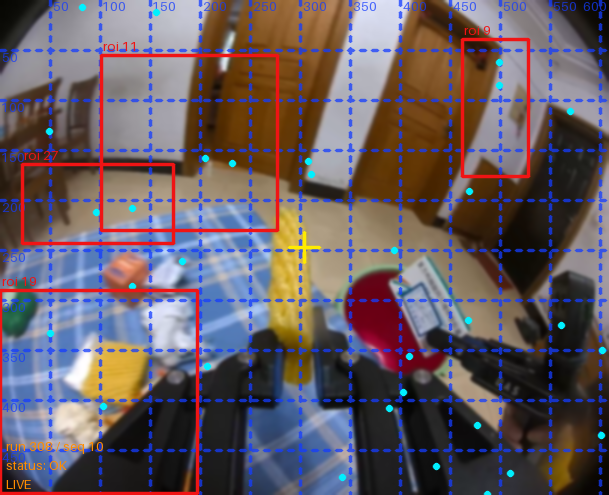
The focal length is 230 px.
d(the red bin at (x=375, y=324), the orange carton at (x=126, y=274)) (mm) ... 530
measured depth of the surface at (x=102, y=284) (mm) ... 234
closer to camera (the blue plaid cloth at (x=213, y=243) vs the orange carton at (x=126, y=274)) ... orange carton
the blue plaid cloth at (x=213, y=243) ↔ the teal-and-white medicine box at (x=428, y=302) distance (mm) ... 311
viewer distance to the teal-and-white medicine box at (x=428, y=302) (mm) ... 196
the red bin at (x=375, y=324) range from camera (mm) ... 544
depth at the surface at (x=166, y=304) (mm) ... 214
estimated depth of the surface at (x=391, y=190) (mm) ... 2087
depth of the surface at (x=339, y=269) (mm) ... 1259
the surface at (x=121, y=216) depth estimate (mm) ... 1132
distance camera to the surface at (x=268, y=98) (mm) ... 1577
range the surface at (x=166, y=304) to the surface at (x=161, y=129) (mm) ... 1797
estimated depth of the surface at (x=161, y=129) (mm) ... 1383
